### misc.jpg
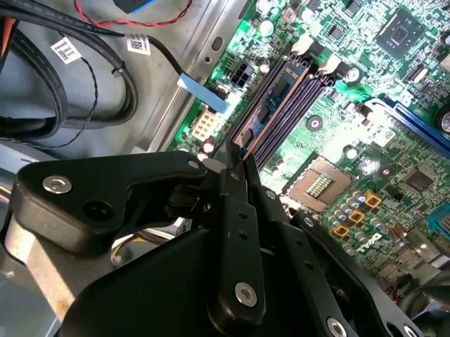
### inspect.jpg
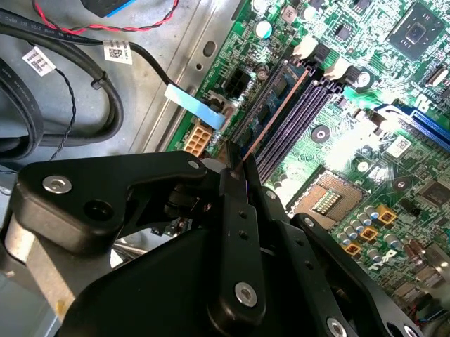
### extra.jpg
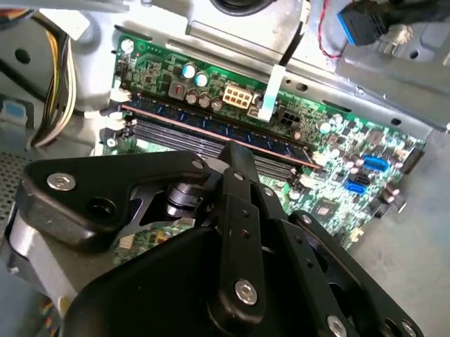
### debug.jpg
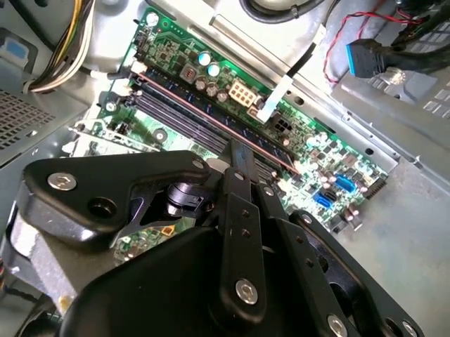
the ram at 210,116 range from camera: 19.5cm
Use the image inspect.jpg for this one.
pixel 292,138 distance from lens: 17.3cm
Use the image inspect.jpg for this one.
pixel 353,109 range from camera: 17.0cm
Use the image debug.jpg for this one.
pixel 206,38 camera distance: 20.4cm
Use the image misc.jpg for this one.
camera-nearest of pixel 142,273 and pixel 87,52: Pixel 142,273
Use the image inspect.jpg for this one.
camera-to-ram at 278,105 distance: 15.3cm
